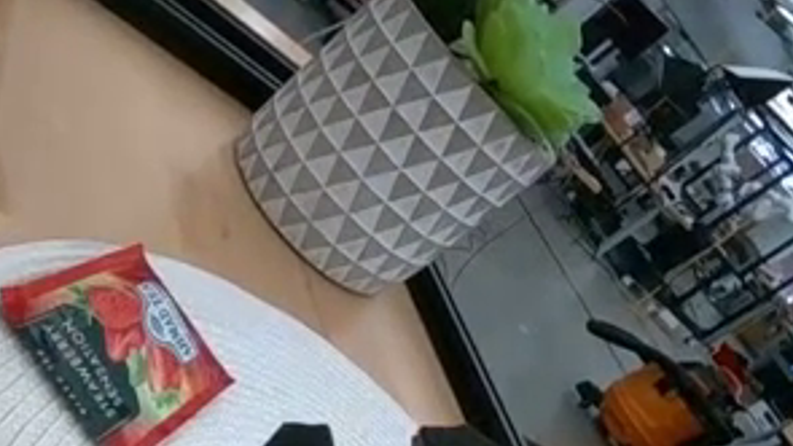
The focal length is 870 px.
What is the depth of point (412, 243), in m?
0.46
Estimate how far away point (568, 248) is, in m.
4.87
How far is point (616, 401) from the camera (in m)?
3.71
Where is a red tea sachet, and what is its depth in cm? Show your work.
Pixel: (106, 331)
Endpoints: (64, 271), (175, 426)
Size in the image = sqrt((175 - 64)**2 + (426 - 271)**2) = 191 px
True size ~ 6.2 cm
Depth = focal length * true size / size in the image = 870 * 6.2 / 191 = 28.2 cm
